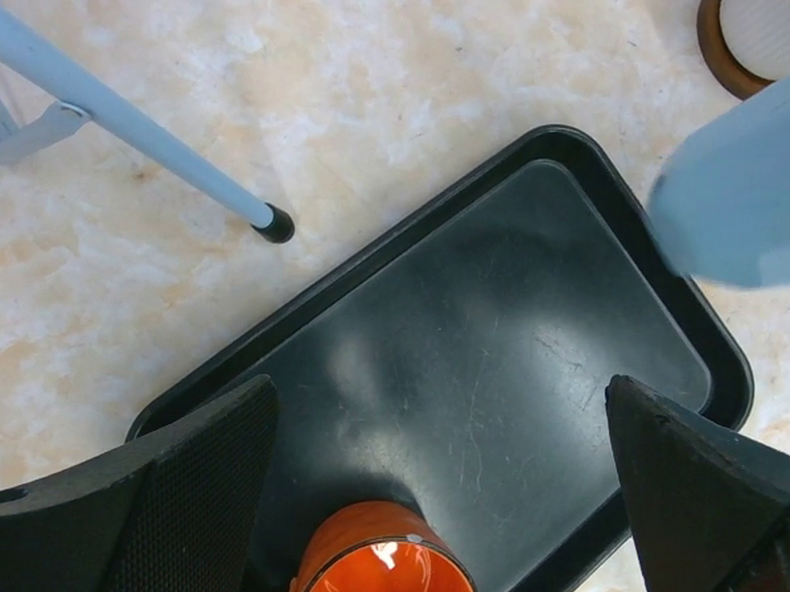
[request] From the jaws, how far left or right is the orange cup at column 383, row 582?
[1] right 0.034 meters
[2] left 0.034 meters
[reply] 2
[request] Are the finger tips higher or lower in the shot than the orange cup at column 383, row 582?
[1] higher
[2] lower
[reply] 1
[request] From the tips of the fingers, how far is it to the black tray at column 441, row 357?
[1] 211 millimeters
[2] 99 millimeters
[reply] 1
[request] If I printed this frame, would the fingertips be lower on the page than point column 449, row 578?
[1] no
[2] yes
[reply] 1
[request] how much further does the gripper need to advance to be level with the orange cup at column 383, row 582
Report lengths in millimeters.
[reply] 16 millimeters
